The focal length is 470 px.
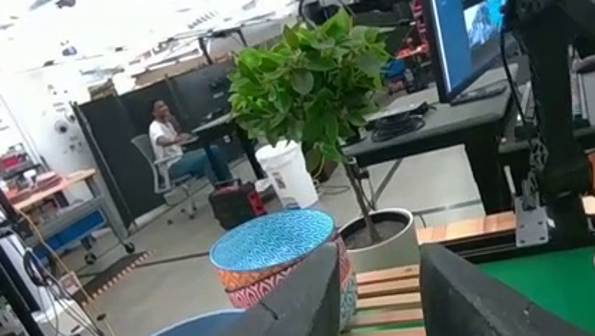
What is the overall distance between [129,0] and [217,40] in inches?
38.35

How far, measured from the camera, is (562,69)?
56.7cm

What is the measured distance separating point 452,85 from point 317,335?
3.360 ft

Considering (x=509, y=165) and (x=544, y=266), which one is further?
(x=509, y=165)

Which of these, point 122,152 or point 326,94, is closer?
point 326,94

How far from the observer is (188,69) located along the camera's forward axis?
5.422 metres

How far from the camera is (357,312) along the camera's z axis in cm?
46.7

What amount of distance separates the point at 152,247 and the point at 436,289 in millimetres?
5080

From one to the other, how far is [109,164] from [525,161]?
15.714 ft

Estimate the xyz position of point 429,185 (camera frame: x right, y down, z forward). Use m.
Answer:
(0.998, 0.135, 3.428)

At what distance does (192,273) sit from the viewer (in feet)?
12.251

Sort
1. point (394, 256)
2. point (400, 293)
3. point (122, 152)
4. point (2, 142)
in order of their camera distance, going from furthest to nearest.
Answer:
point (122, 152) > point (2, 142) > point (394, 256) > point (400, 293)

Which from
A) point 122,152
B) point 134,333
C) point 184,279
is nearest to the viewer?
point 134,333

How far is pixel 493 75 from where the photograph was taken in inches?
57.21

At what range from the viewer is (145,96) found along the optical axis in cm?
531.0

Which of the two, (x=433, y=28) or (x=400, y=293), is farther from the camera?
(x=433, y=28)

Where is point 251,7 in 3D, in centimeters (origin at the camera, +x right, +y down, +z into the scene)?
(-50.1, -179.8, 534.3)

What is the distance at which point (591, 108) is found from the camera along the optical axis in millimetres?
1079

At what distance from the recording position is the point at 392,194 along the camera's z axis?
3.575 meters

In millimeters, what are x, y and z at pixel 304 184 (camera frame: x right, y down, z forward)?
(73, 146, 4079)

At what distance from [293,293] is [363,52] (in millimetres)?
538

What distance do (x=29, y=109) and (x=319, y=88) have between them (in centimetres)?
481.2

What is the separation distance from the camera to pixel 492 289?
7.7cm
